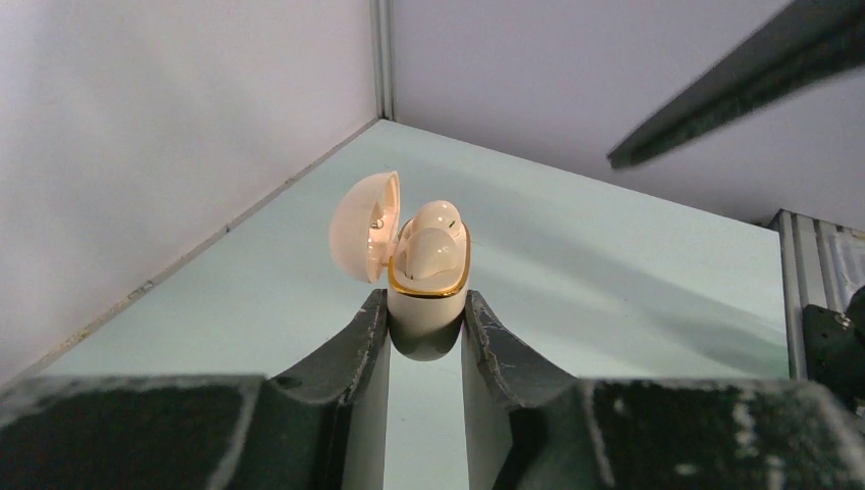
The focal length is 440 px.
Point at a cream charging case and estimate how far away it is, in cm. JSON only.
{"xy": [367, 244], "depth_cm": 11.4}
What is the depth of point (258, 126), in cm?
64.4
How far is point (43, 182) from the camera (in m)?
0.430
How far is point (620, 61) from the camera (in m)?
0.661
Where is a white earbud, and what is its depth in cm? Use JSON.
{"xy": [430, 245], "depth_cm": 12.1}
